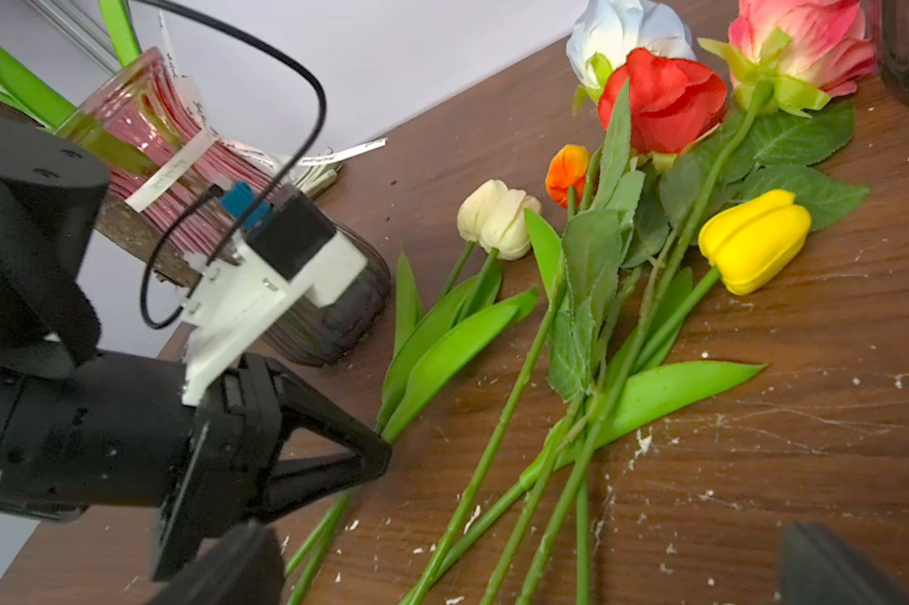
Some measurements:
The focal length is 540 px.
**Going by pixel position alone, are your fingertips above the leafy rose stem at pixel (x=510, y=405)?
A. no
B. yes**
A

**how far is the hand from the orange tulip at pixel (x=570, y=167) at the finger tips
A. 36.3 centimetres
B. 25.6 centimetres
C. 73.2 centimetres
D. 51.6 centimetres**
B

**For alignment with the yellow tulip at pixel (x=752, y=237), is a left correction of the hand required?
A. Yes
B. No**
B

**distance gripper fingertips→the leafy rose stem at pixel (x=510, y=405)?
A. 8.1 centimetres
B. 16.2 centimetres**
B

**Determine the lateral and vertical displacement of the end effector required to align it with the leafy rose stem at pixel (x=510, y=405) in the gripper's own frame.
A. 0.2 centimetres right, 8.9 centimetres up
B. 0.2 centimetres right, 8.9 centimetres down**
B

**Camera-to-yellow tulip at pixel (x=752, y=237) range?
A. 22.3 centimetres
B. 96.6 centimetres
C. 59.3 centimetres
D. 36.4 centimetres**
A

